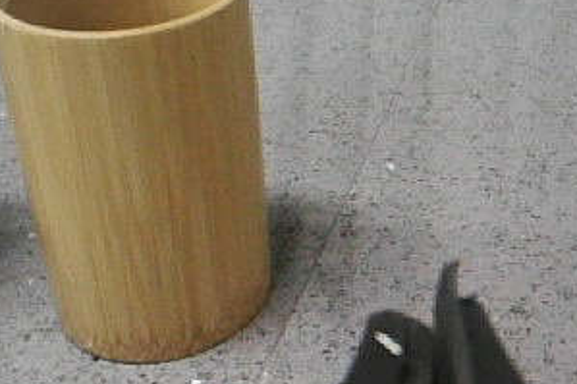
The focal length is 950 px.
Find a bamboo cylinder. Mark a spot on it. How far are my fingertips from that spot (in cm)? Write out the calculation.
Where the fingertips would meet: pixel (434, 381), depth ≈ 11.7 cm
Bamboo cylinder: pixel (122, 37), depth ≈ 27.4 cm
Forward = object depth − fingertip depth = 27.4 − 11.7 = 15.7 cm
Right of the fingertips ≈ -8.6 cm
Down from the fingertips ≈ -5.6 cm
Distance = √(forward² + right² + down²) = √(15.7² + (-8.6)² + (-5.6)²) = 18.8 cm
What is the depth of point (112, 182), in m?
0.296
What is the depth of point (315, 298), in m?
0.366
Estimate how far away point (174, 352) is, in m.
0.336
